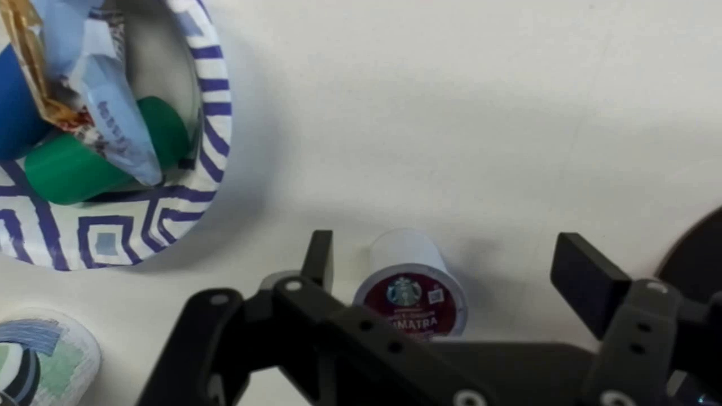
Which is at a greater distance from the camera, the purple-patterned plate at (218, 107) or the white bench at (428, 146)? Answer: The white bench lies farther out.
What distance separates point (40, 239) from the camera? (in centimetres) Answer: That's 18.1 cm.
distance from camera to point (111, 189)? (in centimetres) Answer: Roughly 18.7 cm from the viewpoint.
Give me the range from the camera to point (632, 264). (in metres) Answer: Approximately 0.210 m.
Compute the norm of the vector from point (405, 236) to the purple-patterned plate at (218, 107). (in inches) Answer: About 4.1 in.
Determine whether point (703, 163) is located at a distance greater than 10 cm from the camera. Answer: yes
